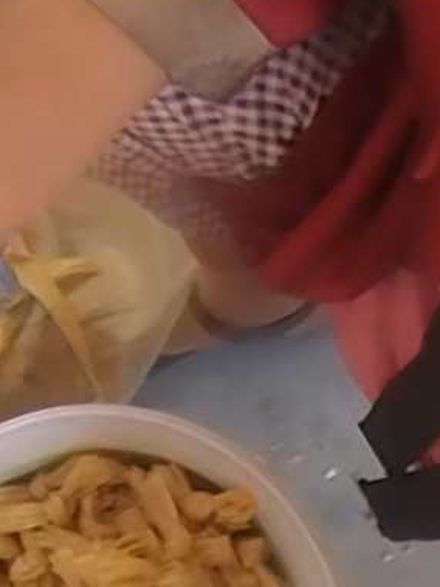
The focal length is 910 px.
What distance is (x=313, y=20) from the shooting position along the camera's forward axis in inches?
12.85

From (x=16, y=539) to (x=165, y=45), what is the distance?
0.34 m

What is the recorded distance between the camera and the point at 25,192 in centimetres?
26.0

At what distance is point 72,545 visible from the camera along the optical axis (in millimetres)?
499

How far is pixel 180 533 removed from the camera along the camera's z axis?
0.50m

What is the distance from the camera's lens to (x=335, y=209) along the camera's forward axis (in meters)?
0.41

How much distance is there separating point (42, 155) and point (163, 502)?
0.29m

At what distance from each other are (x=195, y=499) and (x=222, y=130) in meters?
0.23

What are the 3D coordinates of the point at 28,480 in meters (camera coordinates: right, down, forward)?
(-0.118, 0.116, 0.545)

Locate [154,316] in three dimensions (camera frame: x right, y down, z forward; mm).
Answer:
(-50, 18, 684)

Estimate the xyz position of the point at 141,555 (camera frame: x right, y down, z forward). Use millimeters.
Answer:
(-42, 142, 481)

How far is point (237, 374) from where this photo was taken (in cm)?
75.7

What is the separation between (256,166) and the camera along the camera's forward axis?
41.7 centimetres

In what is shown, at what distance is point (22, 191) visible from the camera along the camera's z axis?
0.26 m

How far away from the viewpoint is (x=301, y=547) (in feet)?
1.54
